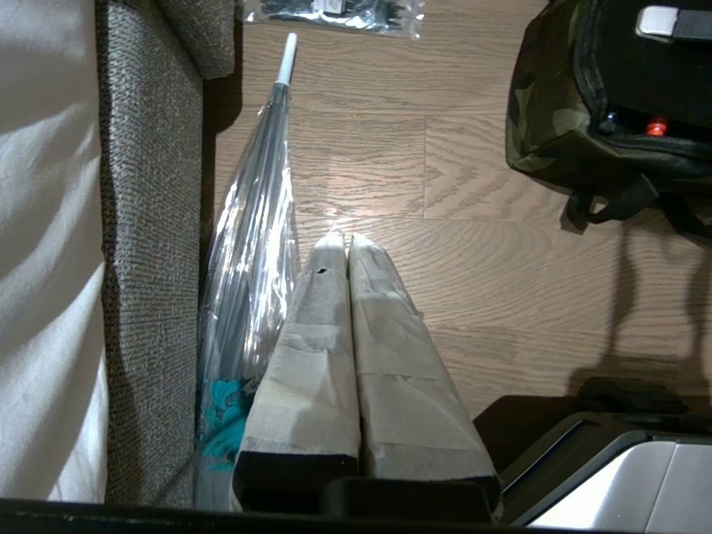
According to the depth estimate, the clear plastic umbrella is 557 millimeters from the camera.
